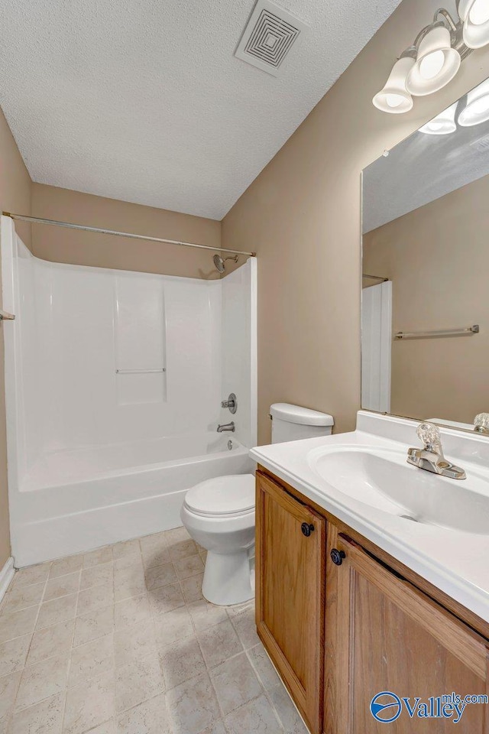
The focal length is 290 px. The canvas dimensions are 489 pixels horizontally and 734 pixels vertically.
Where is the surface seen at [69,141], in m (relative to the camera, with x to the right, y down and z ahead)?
(-1.06, -1.37, 1.78)

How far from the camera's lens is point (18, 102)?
4.96 ft

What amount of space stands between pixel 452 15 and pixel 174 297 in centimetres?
223

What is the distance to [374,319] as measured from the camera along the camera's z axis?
47.8 inches

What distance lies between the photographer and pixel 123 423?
2510 mm

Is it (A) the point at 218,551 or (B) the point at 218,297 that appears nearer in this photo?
(A) the point at 218,551

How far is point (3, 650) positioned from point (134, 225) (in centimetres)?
270

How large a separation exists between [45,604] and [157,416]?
1445mm

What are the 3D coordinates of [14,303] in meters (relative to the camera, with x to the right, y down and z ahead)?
(-1.30, -0.36, 1.65)

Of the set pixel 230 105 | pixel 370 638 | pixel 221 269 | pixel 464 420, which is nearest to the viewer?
pixel 370 638

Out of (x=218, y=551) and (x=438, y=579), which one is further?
(x=218, y=551)

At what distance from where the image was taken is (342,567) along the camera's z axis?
667mm

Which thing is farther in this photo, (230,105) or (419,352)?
(230,105)

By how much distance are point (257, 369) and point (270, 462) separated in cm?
131

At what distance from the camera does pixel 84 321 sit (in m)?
2.37

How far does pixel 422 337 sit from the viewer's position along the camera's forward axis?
1.03m

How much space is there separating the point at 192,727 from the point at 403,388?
129 cm

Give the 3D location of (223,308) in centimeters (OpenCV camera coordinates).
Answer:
(-20, -56, 280)

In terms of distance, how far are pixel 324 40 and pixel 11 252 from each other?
5.86 feet

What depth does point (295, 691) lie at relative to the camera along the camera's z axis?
34.4 inches

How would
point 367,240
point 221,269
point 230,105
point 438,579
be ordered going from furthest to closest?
point 221,269 → point 230,105 → point 367,240 → point 438,579

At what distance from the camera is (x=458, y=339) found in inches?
36.6

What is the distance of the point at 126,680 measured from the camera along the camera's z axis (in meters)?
1.03
